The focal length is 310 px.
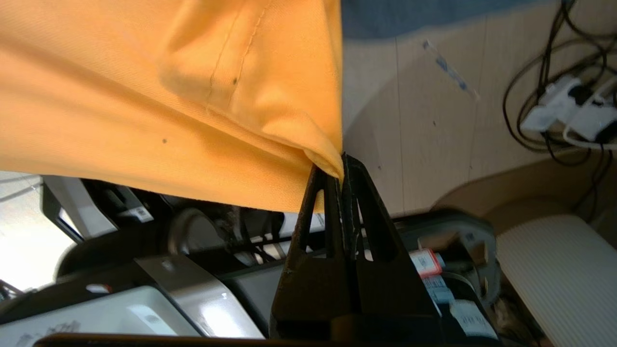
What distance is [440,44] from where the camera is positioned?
0.728 m

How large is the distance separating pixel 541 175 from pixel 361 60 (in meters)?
0.733

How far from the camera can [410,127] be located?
0.871m

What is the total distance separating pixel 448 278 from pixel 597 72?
2.909ft

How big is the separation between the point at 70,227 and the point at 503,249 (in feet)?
3.818

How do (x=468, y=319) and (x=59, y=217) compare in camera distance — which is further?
(x=59, y=217)

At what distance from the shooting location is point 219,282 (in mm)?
287

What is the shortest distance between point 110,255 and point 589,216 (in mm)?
1472

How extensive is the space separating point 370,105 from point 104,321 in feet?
2.293

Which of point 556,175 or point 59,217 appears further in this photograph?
point 556,175

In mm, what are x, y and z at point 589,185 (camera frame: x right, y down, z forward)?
(930, 41, 1041)

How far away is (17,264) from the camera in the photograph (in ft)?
3.681

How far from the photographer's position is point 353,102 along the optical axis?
80.7 centimetres

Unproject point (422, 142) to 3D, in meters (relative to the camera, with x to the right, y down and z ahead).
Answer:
(0.325, -0.089, 0.906)

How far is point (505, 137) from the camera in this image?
0.913 meters

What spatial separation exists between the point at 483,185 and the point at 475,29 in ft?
1.701

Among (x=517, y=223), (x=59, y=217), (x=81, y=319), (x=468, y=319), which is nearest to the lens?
(x=468, y=319)

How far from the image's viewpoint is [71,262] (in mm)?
420

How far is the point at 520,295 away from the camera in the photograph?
35.02 inches

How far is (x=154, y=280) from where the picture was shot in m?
0.308

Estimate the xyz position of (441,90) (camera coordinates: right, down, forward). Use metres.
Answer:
(0.337, -0.213, 0.806)

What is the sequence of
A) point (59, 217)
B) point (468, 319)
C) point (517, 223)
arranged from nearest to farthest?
1. point (468, 319)
2. point (59, 217)
3. point (517, 223)

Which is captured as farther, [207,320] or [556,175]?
[556,175]
